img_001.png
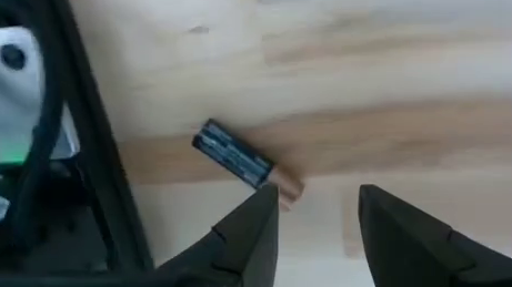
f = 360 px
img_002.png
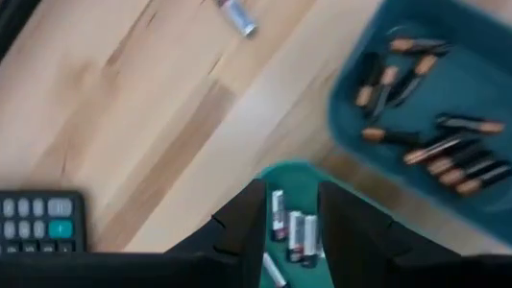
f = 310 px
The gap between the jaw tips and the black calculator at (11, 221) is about 32.9 centimeters.
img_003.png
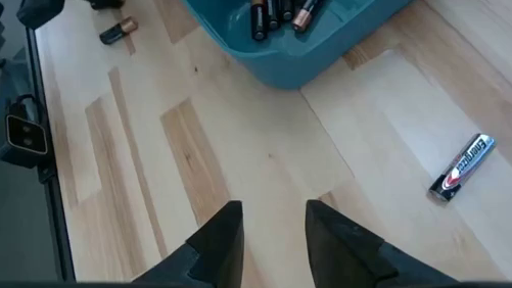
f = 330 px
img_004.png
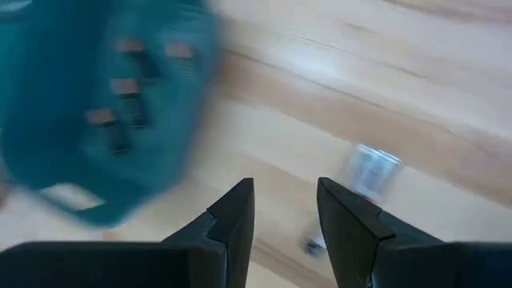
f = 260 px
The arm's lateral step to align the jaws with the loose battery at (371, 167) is 7.8 centimeters to the right.
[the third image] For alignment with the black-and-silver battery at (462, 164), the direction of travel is right.
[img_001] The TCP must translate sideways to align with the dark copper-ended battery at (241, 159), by 2.8 centimeters to the left.
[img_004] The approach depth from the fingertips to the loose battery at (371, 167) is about 9.2 centimeters.
